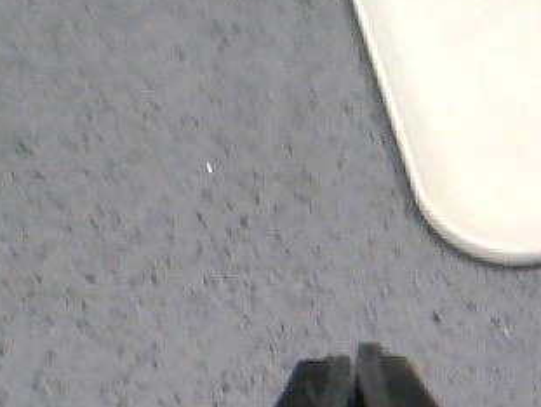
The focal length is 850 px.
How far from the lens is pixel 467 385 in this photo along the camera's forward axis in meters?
0.267

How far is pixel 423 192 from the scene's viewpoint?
11.65 inches

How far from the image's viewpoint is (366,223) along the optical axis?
30.6 centimetres

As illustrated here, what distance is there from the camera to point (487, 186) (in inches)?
12.46

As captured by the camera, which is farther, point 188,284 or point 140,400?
point 188,284

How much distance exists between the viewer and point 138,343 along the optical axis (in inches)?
10.79

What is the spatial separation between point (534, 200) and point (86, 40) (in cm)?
19.1

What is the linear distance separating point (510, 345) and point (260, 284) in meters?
0.086

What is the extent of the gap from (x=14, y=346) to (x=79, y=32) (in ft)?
0.480

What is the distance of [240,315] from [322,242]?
41mm

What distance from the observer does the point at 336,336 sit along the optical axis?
27.7 cm

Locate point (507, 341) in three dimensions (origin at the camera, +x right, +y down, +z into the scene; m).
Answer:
(0.078, 0.046, 0.277)

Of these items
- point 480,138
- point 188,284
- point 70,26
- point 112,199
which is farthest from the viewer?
point 70,26

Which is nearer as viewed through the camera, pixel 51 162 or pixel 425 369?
pixel 425 369

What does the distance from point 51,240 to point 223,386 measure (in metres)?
0.080

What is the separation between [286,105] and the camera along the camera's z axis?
0.342 m

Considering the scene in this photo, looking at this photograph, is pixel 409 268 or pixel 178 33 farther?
pixel 178 33

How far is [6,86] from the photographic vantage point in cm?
34.3

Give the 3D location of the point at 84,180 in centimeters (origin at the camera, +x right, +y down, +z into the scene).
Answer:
(-6.6, -0.8, 31.5)

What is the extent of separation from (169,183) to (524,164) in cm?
13.4

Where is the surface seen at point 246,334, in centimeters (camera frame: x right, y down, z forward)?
(-0.8, 4.2, 27.7)

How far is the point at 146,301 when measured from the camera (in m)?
0.284

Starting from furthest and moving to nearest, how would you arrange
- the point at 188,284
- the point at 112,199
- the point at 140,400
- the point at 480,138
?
1. the point at 480,138
2. the point at 112,199
3. the point at 188,284
4. the point at 140,400
